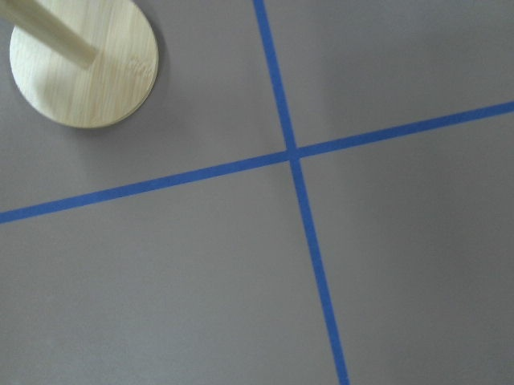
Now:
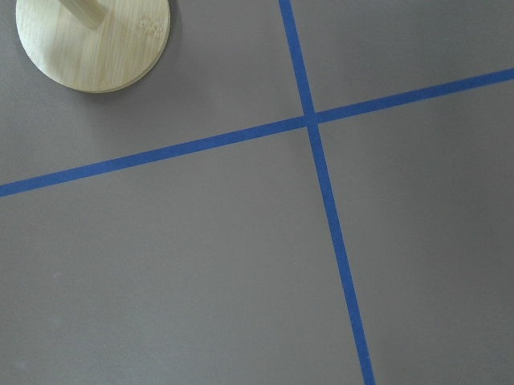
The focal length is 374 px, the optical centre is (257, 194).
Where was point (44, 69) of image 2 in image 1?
[37, 105]
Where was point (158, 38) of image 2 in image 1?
[147, 77]
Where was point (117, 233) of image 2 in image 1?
[108, 261]
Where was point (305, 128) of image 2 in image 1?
[288, 162]
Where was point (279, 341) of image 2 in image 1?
[261, 362]
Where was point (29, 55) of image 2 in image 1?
[23, 93]
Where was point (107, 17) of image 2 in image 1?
[97, 57]
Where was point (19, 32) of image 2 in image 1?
[13, 70]
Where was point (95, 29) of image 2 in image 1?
[86, 68]
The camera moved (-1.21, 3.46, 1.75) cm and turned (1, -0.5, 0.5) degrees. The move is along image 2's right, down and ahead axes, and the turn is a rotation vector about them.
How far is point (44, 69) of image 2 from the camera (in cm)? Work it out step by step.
Same point in image 1: (37, 105)
Lens distortion: small
Without the rotation = (37, 105) rotated by (-1, 0.5, -0.5) degrees = (41, 114)
Parallax in y = 114 − 69 = 45 px
Pixels from centre = 114 − 194 = -80 px
Depth = (focal length × move down − pixels from centre × move ahead) ÷ parallax = (374 × 3.46 − (-80) × 1.75) ÷ 45 = (1294.04 − (-140)) ÷ 45 = 1434.04 ÷ 45 = 31.9 cm
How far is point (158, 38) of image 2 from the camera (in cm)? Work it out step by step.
Same point in image 1: (147, 77)
Lens distortion: small
Without the rotation = (147, 77) rotated by (-1, 0.5, -0.5) degrees = (150, 85)
Parallax in y = 85 − 38 = 47 px
Pixels from centre = 85 − 194 = -109 px
Depth = (focal length × move down − pixels from centre × move ahead) ÷ parallax = (374 × 3.46 − (-109) × 1.75) ÷ 47 = (1294.04 − (-190.75)) ÷ 47 = 1484.79 ÷ 47 = 31.6 cm
